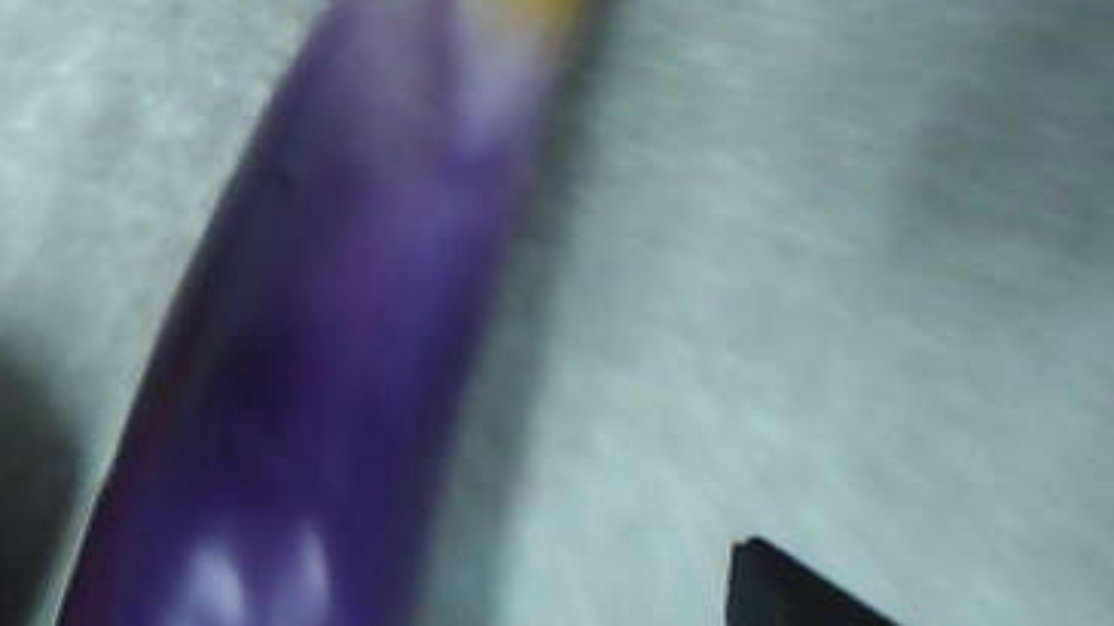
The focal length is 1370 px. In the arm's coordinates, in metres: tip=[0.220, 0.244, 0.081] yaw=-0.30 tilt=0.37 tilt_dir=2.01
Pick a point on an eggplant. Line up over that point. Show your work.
Eggplant: pixel (321, 450)
Spot straight below the gripper: (428, 510)
Offset right in the picture ≈ -0.011 m
Offset up in the picture ≈ 0.007 m
Picture right, in the arm's axes = (cos(yaw), sin(yaw)) = (cos(-0.30), sin(-0.30)) = (0.955, -0.296)
Picture up, in the arm's axes = (-sin(yaw), cos(yaw)) = (0.296, 0.955)
Move = offset right × picture right + offset up × picture up = -0.011 × (0.955, -0.296) + 0.007 × (0.296, 0.955) = (-0.008, 0.010) m
Target = tip + move = (0.220, 0.244) + (-0.008, 0.010) = (0.212, 0.254) m
Length of the move = √((-0.008)² + 0.010²) = 0.013 m
Lined up before the move (within 0.02 m)? 0.013 < 0.02, so yes
